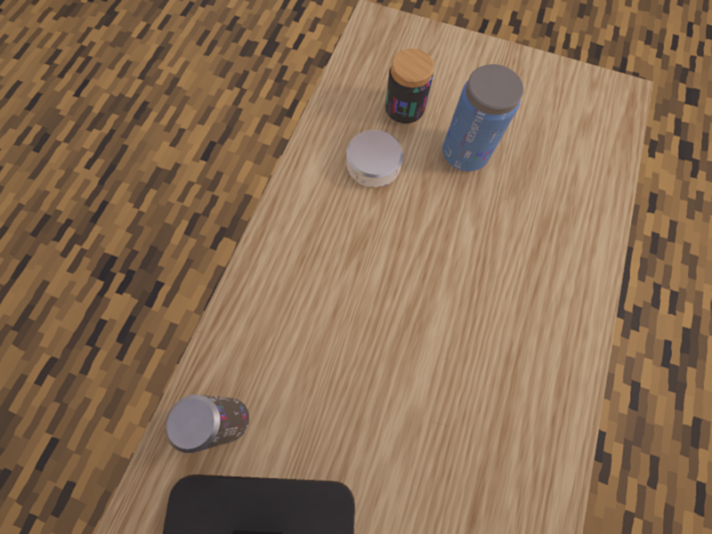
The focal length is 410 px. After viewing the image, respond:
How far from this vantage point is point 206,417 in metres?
0.396

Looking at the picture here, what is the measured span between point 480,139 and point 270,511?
540 millimetres

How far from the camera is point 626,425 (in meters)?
1.269

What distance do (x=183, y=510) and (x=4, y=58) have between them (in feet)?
6.820

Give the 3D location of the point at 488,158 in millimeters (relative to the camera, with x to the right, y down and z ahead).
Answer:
(200, -163, 622)

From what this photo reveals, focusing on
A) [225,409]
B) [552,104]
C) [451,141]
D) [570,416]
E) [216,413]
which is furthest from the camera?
[552,104]

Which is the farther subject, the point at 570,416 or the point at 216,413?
the point at 570,416

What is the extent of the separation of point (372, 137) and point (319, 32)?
55.70 inches

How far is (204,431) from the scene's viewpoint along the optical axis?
39.2 centimetres

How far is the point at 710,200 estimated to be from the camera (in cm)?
153.1

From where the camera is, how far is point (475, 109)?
1.727 ft

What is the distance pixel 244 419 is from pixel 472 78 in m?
0.507

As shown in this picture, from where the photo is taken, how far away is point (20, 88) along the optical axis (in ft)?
5.396

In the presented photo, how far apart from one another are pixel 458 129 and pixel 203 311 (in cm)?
107.7

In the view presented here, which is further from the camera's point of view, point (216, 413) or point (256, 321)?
point (256, 321)

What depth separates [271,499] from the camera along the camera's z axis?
0.484 m

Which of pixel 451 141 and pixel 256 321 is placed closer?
pixel 256 321

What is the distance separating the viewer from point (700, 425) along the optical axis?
1.273m

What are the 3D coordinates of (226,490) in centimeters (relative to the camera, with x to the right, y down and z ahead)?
(-15.3, 26.4, 48.6)

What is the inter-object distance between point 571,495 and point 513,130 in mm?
529

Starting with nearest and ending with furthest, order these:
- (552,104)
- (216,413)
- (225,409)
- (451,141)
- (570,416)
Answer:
(216,413), (225,409), (570,416), (451,141), (552,104)

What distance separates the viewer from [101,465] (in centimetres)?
120.9

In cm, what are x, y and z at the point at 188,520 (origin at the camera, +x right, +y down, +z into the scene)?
(-19.4, 29.3, 47.6)
